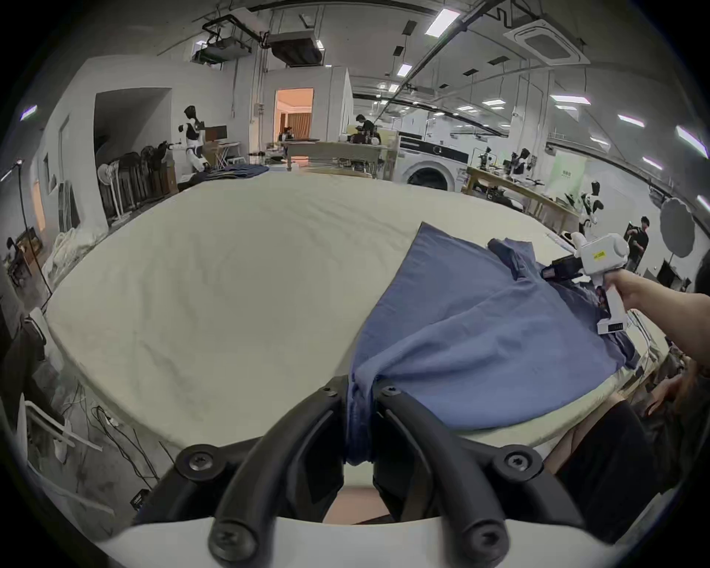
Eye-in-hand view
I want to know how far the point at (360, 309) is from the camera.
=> 9.2 in.
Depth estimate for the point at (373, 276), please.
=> 11.2 in.
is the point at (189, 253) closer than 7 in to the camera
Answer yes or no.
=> No.
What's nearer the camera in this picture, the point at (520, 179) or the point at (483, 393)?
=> The point at (483, 393).
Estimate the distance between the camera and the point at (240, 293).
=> 9.1 in.
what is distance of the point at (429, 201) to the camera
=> 28.3 in.
